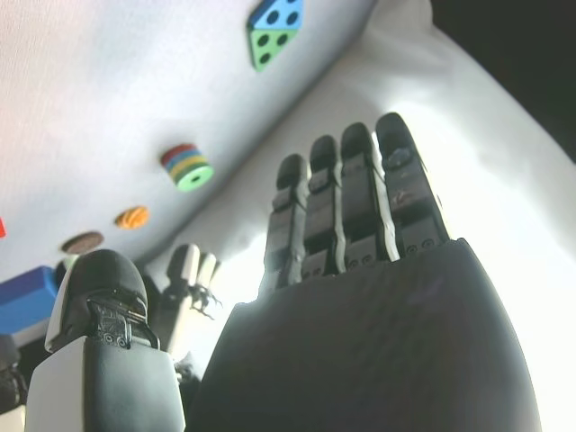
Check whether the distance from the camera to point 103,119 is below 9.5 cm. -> no
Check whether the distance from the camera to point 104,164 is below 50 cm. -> yes
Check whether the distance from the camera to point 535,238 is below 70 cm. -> yes
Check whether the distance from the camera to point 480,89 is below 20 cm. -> no
